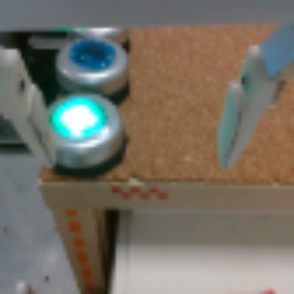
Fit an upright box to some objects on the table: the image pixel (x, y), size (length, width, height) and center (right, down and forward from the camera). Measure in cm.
- round silver push light: [89, 127]; [5.8, 5.7, 4.2]; [-4.9, -0.9, 31.1] cm

